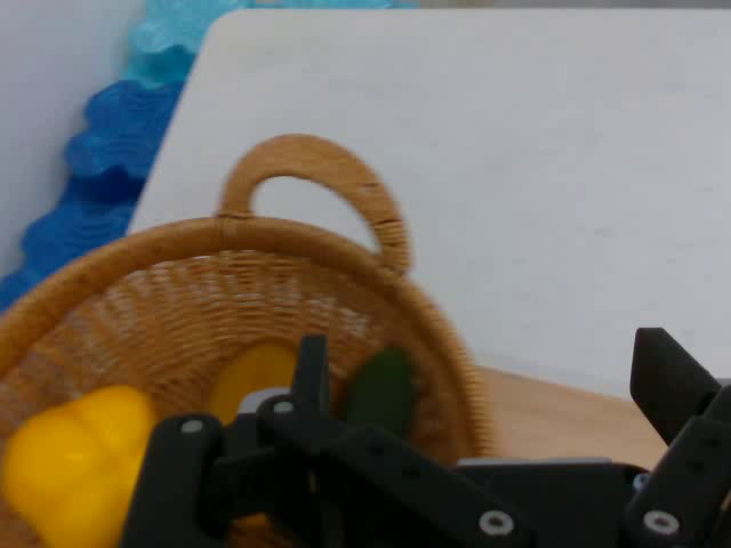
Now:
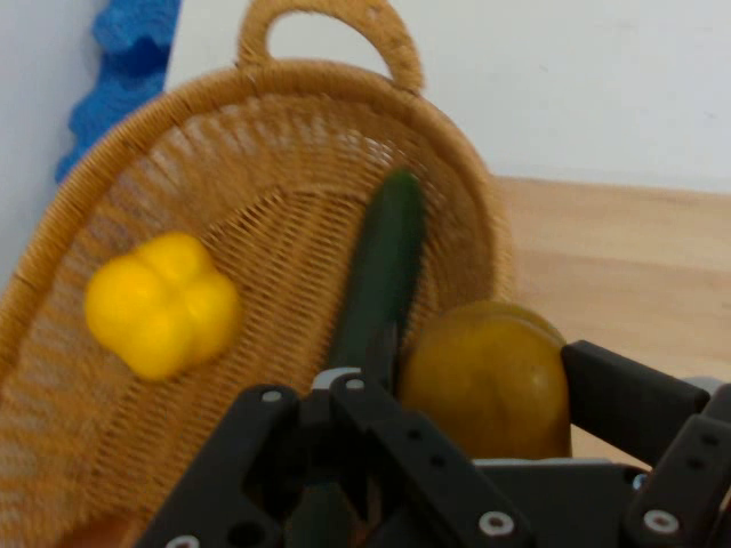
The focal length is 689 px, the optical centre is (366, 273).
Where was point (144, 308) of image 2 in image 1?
[69, 475]
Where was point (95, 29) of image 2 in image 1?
[68, 150]
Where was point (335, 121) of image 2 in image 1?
[311, 286]
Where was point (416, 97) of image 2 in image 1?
[401, 276]
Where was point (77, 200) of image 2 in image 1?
[15, 336]
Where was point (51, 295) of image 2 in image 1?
out of view
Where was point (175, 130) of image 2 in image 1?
[138, 273]
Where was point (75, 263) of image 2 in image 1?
[2, 406]
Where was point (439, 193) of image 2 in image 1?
[413, 374]
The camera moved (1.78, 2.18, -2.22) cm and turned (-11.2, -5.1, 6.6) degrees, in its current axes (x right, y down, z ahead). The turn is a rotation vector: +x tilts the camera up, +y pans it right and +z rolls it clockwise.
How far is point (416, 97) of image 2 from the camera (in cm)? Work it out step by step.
In image 1: (401, 276)
Lens distortion: small
With the camera's turn undone = (401, 276) rotated by (11.2, 5.1, -6.6) degrees = (456, 132)
Parallax in x = 456 - 416 = 40 px
Pixels from centre = 456 - 366 = 90 px
Depth = (focal length · move right - pixels from centre · move ahead) / parallax = (689 · 1.78 - 90 · (-2.22)) / 40 = (1226.42 - (-199.8)) / 40 = 1426.22 / 40 = 35.7 cm
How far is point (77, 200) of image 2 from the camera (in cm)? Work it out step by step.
In image 1: (15, 336)
Lens distortion: small
With the camera's turn undone = (15, 336) rotated by (11.2, 5.1, -6.6) degrees = (92, 236)
Parallax in y = 236 - 200 = 36 px
Pixels from centre = 236 - 273 = -37 px
Depth = (focal length · move down - pixels from centre · move ahead) / parallax = (689 · 2.18 - (-37) · (-2.22)) / 36 = (1502.02 - 82.14) / 36 = 1419.88 / 36 = 39.4 cm
